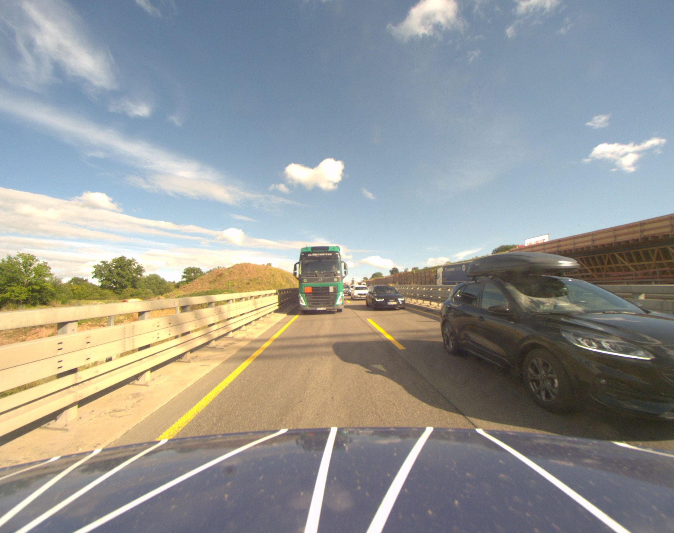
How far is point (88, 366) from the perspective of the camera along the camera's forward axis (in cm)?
315

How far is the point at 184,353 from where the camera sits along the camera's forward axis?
5.33 meters

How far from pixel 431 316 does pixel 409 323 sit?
2.55m

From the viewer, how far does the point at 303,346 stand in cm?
788

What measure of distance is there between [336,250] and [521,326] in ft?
40.2

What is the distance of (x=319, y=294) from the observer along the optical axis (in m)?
14.8

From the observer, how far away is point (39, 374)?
2.61 meters

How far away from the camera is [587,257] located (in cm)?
2845

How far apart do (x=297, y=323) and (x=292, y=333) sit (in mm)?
2623

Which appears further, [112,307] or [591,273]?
[112,307]

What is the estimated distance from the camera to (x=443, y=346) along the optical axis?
244 inches

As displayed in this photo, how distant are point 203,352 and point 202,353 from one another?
5.4 inches

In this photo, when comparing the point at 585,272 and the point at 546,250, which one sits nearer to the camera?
the point at 585,272

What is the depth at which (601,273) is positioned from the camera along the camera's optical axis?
80.6 feet

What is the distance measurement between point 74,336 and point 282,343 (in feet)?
18.2

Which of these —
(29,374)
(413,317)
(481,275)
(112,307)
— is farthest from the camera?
(112,307)

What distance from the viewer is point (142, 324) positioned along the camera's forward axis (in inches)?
172

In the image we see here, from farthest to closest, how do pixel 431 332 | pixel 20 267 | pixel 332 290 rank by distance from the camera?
1. pixel 20 267
2. pixel 332 290
3. pixel 431 332

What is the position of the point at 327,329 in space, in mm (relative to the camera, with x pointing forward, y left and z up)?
(10412, 337, -2341)

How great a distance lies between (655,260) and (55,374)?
3632 cm

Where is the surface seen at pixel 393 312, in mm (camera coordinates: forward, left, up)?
(15855, -3242, -2599)

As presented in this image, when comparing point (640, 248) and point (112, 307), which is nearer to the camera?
point (640, 248)

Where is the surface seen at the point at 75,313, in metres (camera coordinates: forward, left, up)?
(45.93, 43.10, -7.69)
